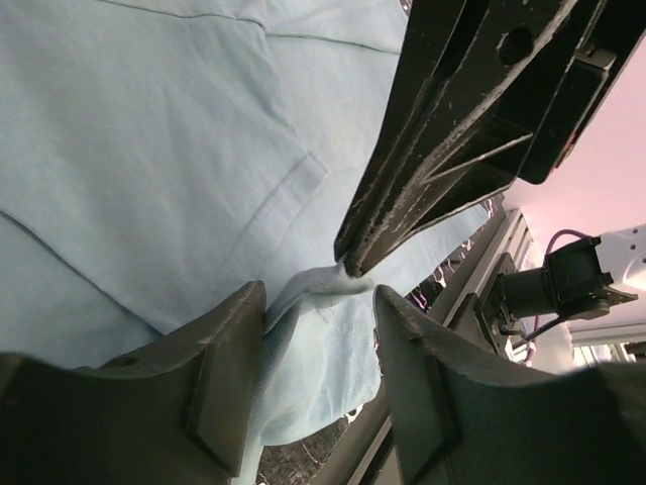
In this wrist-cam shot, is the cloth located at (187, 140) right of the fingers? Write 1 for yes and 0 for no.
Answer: 0
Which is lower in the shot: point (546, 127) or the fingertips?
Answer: the fingertips
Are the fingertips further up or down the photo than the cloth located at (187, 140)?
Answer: down
